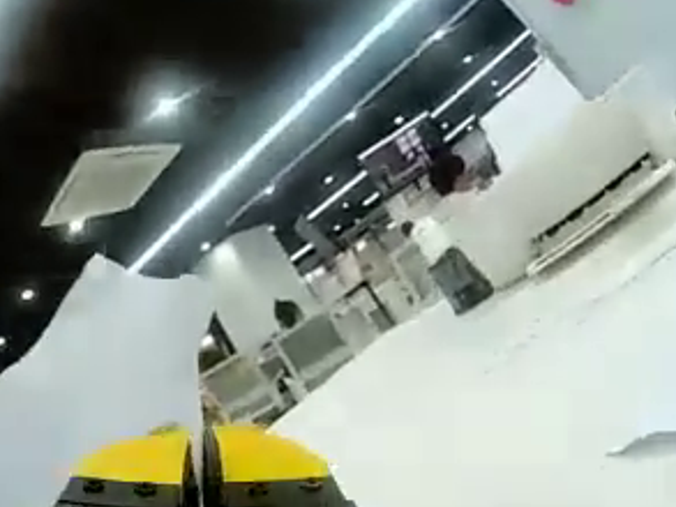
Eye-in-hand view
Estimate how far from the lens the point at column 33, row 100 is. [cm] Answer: Estimated at 241 centimeters.
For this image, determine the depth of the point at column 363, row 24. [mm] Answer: 3964 millimeters, roughly.
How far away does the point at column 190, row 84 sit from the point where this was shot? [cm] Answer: That's 330 centimeters.
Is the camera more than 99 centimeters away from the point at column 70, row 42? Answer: yes
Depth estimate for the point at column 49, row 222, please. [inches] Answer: The point at column 49, row 222 sits about 127 inches away.
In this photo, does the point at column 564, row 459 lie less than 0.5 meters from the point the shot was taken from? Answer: yes
